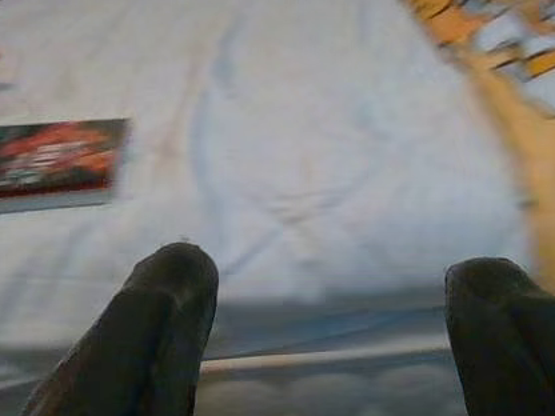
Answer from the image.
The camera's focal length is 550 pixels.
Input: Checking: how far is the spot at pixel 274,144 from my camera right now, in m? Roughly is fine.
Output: 0.50 m.
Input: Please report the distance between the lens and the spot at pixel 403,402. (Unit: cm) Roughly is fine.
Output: 43 cm.
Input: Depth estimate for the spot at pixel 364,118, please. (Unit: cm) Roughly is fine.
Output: 53 cm.
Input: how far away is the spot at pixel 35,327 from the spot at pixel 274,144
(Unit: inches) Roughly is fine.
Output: 10 in.
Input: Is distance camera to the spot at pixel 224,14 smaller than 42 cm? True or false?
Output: False.
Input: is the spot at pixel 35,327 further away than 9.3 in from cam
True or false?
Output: True.
